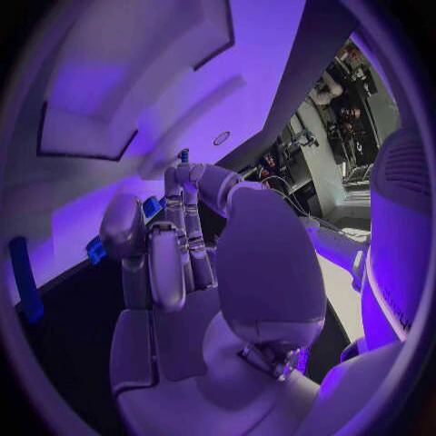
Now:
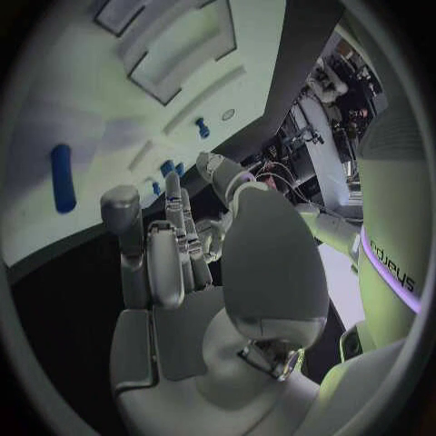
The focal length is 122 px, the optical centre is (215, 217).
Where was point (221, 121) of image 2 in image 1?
[212, 146]
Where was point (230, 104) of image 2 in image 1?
[223, 125]
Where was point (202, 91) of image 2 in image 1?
[181, 116]
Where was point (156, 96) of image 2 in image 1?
[96, 157]
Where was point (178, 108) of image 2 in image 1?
[150, 144]
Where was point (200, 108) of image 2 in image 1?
[181, 139]
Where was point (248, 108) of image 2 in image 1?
[246, 126]
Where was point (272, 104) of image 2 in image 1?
[273, 117]
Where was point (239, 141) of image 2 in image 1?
[234, 157]
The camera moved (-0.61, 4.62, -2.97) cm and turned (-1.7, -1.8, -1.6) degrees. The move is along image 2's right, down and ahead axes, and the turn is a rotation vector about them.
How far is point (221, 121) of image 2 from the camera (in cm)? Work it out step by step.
Match in image 1: (212, 146)
Lens distortion: too large to triangulate
Depth by eye: about 17.3 cm
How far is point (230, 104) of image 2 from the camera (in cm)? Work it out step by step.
Match in image 1: (223, 125)
Lens distortion: too large to triangulate
Depth by eye: about 14.2 cm
